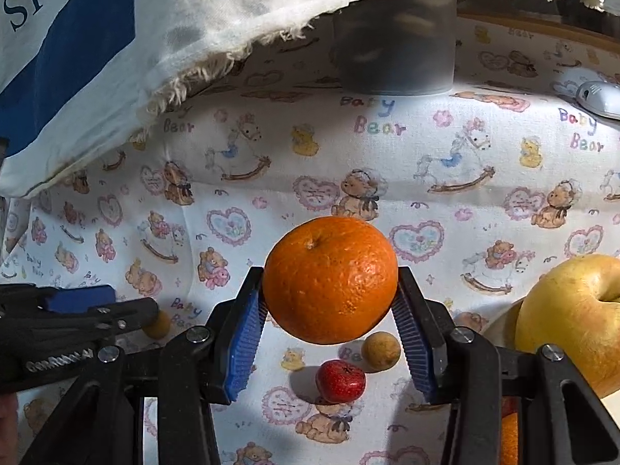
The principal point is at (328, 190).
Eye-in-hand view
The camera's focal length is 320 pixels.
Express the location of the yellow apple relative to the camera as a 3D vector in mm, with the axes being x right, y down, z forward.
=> (118, 50, 106)
